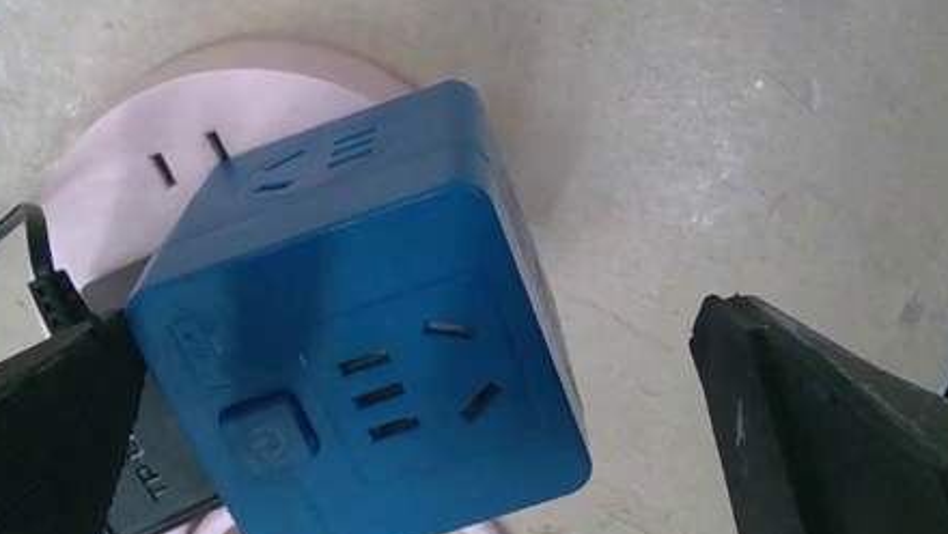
The Euclidean distance from the gripper fingertips to the adapter seen at (x=341, y=304) is 1.8 cm.
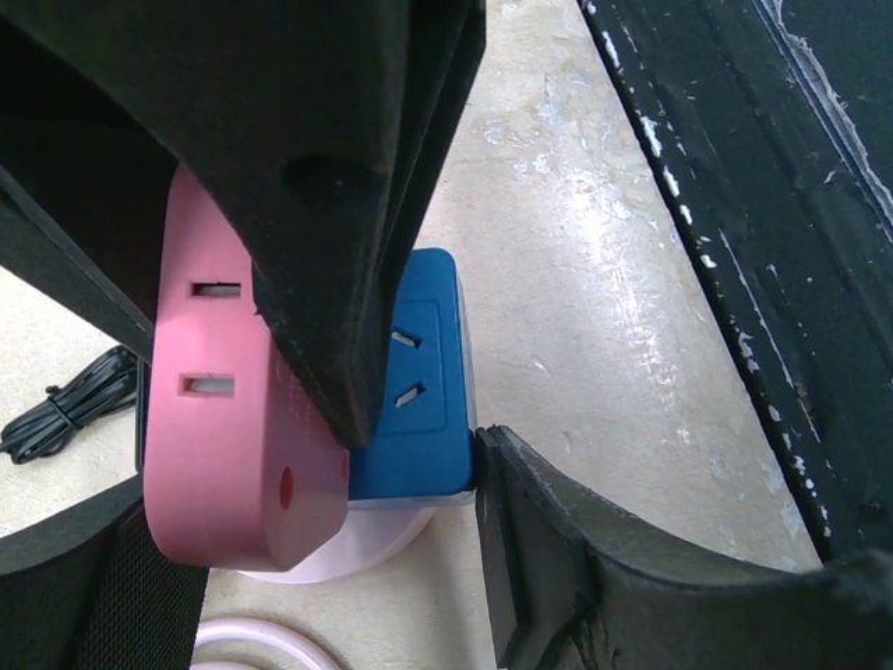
The Euclidean distance from the gripper fingertips to the pink block is 7.5 cm.
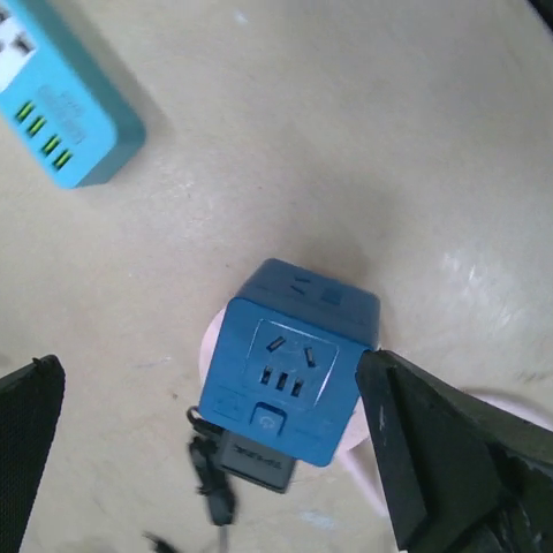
The Euclidean distance from the gripper fingertips to the adapter seen at (x=29, y=63) is 18.9 cm.
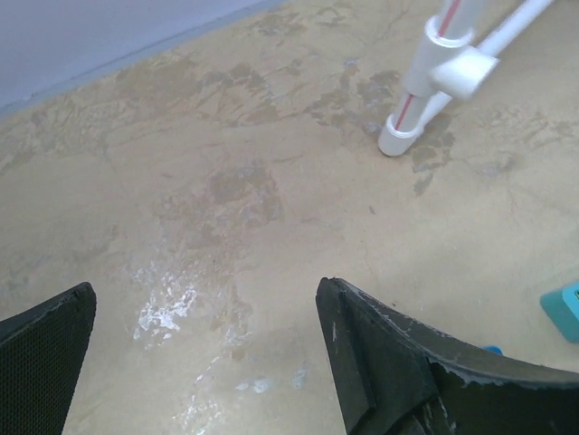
The Euclidean distance from the gripper fingertips to the teal power strip is 37.3 cm.
